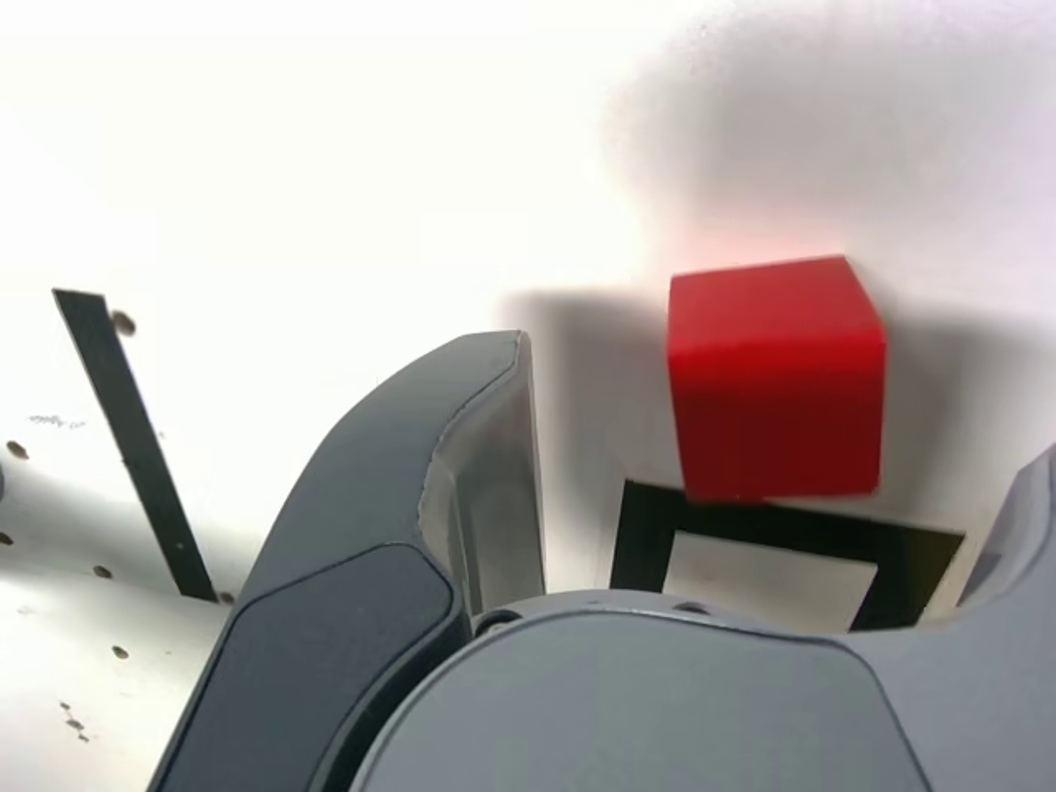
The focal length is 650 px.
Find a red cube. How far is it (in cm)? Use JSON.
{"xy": [776, 345], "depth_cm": 11.9}
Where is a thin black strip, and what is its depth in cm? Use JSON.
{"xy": [86, 314], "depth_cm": 21.1}
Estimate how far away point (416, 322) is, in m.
0.18
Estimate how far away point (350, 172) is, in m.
0.17
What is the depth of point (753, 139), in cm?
14.0
